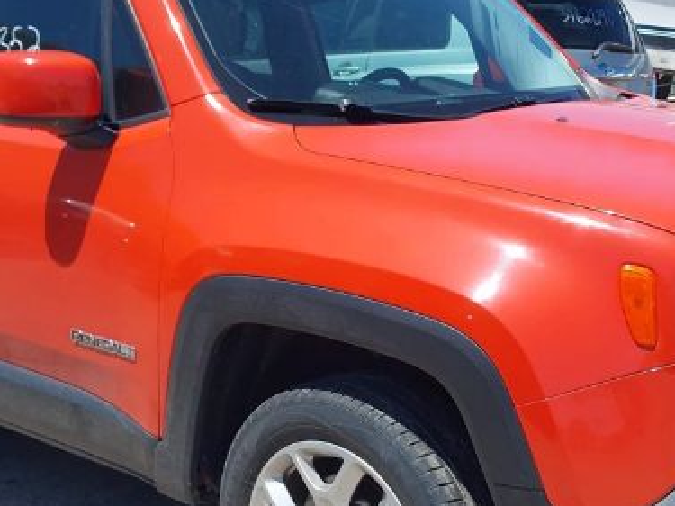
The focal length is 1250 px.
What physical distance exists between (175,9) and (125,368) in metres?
0.95

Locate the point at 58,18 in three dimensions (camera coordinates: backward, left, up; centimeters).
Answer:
(-356, 79, 67)

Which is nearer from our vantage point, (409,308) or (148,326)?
(409,308)

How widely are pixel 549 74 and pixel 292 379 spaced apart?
144 centimetres

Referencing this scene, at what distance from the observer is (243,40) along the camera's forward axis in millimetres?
3346

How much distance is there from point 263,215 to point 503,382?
2.43 feet

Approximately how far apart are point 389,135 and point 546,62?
1234mm

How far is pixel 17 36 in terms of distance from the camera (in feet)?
12.0

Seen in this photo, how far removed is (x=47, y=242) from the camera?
3395 mm

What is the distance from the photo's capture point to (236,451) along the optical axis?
9.93ft

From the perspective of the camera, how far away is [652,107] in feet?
12.1

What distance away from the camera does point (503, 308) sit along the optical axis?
2474mm

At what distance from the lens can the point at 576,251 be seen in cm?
247

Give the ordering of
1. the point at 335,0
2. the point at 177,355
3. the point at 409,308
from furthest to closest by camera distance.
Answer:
1. the point at 335,0
2. the point at 177,355
3. the point at 409,308

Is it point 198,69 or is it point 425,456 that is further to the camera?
point 198,69

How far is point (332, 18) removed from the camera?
3.57 m

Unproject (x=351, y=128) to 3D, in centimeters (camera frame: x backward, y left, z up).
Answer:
(-304, -3, 30)

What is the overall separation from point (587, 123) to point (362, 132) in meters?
0.64

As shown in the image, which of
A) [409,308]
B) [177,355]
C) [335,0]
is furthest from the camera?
[335,0]

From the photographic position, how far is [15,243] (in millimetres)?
3493

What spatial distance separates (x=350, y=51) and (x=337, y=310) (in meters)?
1.05

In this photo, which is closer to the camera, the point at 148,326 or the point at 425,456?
the point at 425,456

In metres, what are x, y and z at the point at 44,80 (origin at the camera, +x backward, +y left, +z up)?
(-3.13, 0.73, 0.43)
